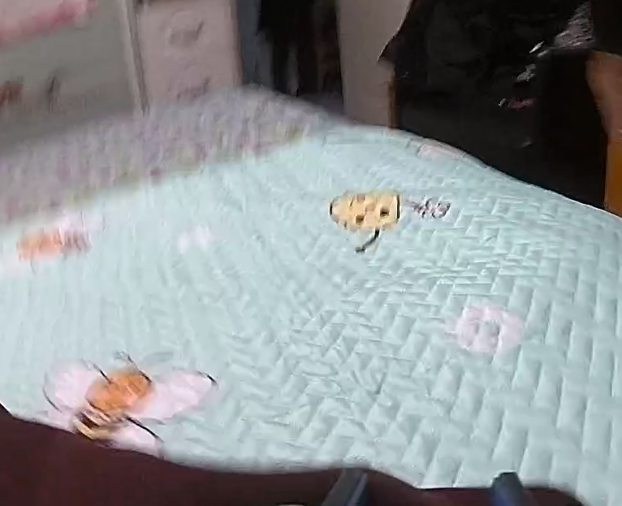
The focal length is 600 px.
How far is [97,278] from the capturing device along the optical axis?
1.935 feet

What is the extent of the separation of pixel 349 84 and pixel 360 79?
0.630 feet

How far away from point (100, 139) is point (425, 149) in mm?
877

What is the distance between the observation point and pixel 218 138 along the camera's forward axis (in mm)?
1103

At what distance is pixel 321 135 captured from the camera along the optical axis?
3.146 ft

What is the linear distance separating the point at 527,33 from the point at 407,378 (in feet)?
5.017

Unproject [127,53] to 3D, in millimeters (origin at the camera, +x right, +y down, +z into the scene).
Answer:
(-757, -806, 2267)

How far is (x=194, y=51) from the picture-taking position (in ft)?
7.746

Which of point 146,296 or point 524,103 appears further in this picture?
point 524,103

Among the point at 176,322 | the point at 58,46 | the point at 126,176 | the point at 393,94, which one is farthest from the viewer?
the point at 58,46

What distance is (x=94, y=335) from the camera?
1.577ft

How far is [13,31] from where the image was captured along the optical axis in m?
2.060

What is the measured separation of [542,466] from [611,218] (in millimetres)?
328

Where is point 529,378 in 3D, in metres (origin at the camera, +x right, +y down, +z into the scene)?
(0.127, 0.072, 0.332)

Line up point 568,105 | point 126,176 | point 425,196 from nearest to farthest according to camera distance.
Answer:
1. point 425,196
2. point 126,176
3. point 568,105

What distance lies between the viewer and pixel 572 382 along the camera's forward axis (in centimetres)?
31.8

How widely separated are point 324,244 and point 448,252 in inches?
4.63

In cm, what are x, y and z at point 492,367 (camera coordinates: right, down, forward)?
(10.9, 6.8, 34.9)

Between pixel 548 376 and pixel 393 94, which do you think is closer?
pixel 548 376

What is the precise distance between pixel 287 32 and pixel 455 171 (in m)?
3.824

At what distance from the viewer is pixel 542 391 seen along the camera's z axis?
0.318 m

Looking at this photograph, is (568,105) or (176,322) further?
(568,105)

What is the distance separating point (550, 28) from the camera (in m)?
1.570
